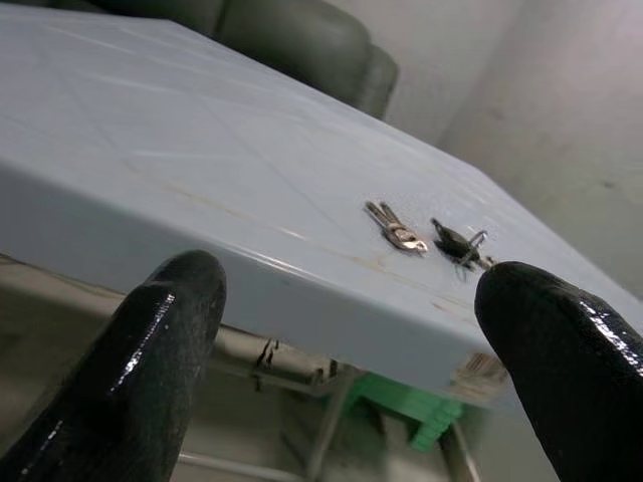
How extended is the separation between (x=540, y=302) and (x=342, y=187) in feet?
0.892

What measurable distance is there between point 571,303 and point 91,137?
0.227 metres

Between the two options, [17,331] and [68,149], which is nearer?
[68,149]

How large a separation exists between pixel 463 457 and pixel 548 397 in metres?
1.202

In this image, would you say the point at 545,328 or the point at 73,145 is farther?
the point at 73,145

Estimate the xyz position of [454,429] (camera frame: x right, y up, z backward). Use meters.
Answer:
(0.361, -0.541, -1.152)

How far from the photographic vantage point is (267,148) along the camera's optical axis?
34.3 centimetres

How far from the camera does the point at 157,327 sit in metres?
0.065

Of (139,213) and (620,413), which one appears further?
(139,213)

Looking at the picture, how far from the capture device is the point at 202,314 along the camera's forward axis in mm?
82

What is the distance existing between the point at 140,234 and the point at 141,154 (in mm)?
73

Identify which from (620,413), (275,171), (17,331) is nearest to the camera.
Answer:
(620,413)

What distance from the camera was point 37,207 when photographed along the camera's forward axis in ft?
0.518

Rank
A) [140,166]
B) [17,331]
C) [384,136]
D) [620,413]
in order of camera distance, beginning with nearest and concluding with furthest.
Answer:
[620,413] → [140,166] → [384,136] → [17,331]

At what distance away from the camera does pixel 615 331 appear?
0.217ft

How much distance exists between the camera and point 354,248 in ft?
0.808

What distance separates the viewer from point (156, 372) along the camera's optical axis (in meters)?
0.063

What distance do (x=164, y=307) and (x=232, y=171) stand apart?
20.5cm

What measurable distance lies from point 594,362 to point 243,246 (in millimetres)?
148

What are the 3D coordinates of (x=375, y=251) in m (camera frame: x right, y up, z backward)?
(0.030, -0.007, -0.258)

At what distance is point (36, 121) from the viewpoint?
0.197 metres

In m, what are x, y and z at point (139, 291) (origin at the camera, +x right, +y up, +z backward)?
(-0.033, -0.009, -0.071)

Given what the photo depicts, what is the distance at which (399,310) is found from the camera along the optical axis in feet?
0.679
